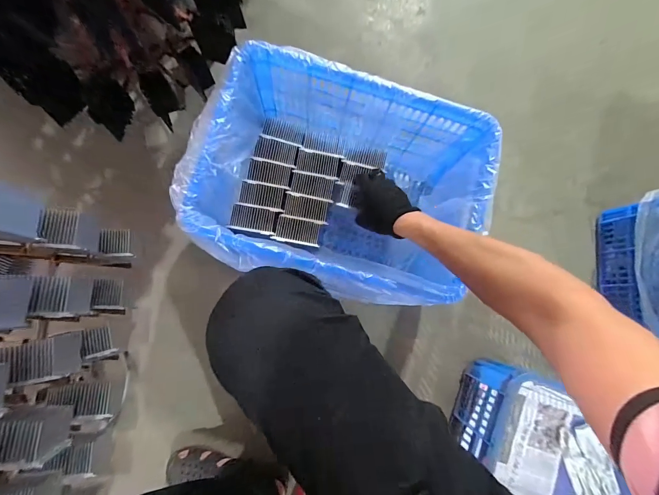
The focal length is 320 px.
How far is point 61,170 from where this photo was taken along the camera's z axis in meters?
0.72

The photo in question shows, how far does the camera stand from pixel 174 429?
0.72 metres

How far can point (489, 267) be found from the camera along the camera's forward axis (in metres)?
0.39

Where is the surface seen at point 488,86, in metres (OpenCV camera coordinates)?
(0.431, -0.435, 0.858)

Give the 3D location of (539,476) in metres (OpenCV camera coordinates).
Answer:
(0.496, 0.540, 0.749)

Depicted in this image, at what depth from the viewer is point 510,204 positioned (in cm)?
87.8

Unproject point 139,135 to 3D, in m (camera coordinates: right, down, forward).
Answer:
(-0.467, -0.276, 0.781)

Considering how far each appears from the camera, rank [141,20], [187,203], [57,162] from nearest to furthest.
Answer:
[187,203] < [141,20] < [57,162]

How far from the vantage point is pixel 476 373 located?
2.432 ft

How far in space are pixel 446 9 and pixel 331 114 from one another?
0.51 meters

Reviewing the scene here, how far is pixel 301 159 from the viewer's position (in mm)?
724

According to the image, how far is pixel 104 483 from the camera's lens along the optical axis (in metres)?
0.55

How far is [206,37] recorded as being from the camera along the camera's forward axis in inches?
26.39

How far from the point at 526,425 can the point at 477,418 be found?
0.19m

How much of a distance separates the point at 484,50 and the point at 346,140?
0.47m

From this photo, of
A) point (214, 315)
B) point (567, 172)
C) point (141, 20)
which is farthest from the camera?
point (567, 172)

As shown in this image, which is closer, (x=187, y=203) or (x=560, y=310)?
(x=560, y=310)

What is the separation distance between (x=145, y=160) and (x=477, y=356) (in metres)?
0.96

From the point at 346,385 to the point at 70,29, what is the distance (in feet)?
2.56

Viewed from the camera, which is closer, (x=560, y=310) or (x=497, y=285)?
(x=560, y=310)

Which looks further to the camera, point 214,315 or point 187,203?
point 187,203

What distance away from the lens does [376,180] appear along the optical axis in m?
0.58

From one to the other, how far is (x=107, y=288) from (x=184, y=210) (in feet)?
0.68
